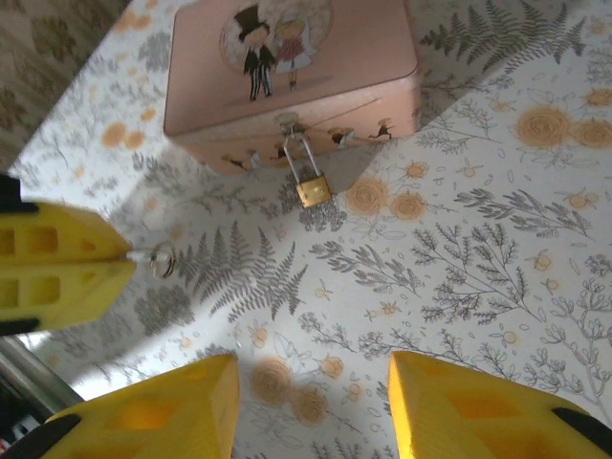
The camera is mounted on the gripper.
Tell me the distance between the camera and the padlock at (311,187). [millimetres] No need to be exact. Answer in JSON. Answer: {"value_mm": 363}
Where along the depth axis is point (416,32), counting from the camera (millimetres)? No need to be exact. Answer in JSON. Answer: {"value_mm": 418}
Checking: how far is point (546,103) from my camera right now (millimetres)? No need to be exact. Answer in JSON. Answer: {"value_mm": 348}
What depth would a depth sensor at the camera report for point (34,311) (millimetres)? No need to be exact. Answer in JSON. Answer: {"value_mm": 135}
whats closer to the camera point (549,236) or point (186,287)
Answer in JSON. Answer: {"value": "point (549,236)"}
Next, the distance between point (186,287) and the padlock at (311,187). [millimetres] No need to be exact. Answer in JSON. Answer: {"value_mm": 166}
